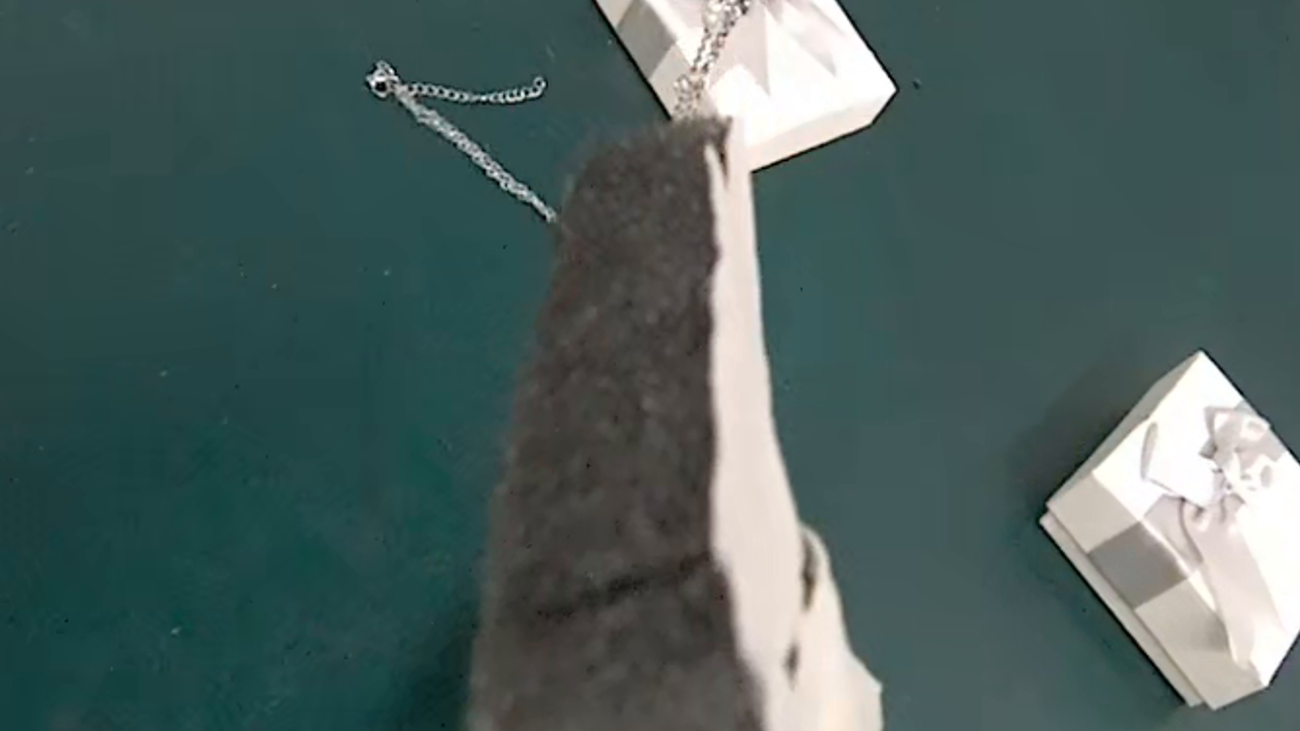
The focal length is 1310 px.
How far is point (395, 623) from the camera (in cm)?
30.6
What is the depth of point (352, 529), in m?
0.311
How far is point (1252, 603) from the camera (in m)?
0.379
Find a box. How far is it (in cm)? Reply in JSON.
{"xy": [1203, 533], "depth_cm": 38.6}
